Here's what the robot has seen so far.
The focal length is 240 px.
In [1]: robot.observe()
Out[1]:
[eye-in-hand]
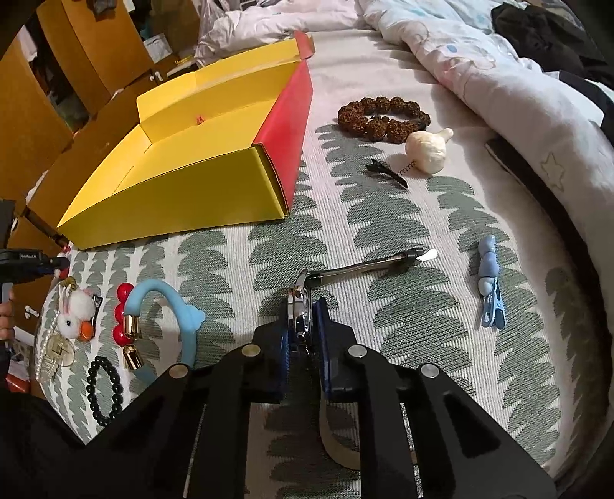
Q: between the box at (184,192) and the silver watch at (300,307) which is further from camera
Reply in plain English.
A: My answer is the box.
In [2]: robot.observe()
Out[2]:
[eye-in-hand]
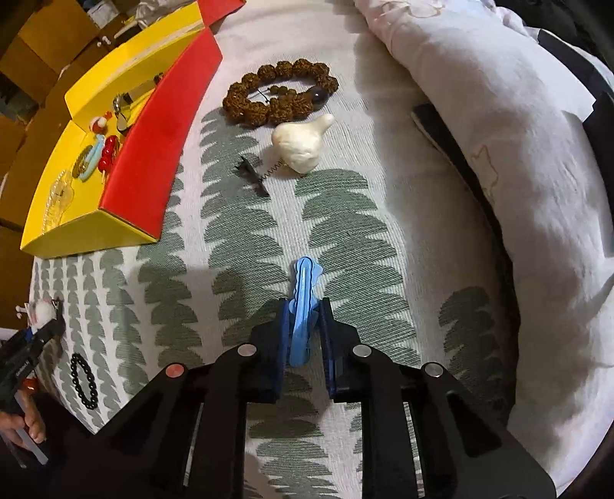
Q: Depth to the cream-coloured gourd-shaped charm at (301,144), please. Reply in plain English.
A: I'd estimate 12.1 cm.
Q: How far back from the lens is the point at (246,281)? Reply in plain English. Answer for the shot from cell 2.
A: I'd estimate 13.5 cm.
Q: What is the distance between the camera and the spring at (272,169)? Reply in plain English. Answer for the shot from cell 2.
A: Maybe 14.9 cm.
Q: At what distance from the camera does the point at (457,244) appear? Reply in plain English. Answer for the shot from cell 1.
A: About 12.3 cm from the camera.
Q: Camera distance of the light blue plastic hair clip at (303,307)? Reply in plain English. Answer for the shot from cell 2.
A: Roughly 11.4 cm from the viewpoint.
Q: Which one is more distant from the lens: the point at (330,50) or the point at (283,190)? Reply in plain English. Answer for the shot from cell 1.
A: The more distant is the point at (330,50).
